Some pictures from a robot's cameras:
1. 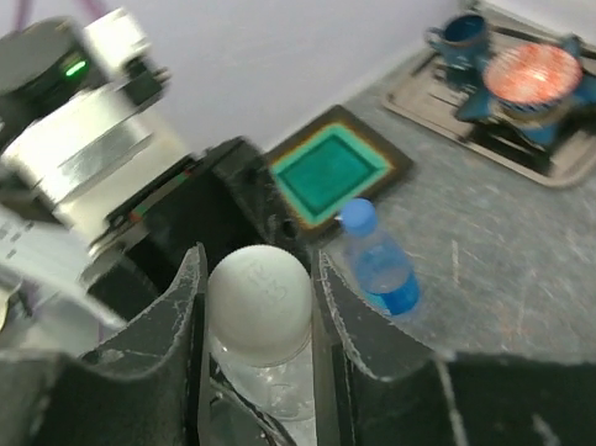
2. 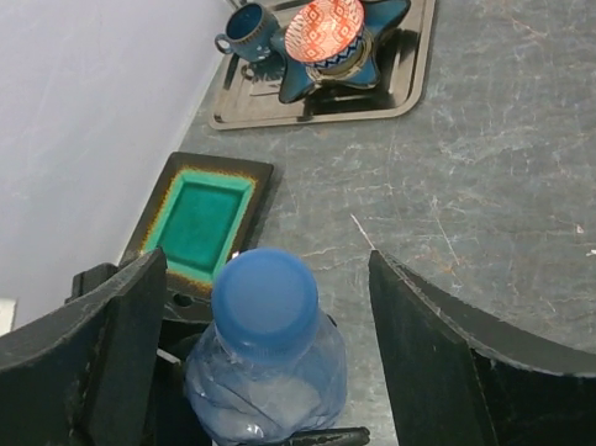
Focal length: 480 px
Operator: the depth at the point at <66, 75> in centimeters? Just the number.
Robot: 68.1
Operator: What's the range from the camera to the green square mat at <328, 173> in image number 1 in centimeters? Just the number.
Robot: 78.0
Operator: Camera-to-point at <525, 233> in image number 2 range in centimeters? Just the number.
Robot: 49.8
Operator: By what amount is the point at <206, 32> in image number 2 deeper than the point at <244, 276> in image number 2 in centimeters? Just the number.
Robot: 73.5
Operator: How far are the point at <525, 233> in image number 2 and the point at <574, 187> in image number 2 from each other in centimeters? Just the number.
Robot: 6.6
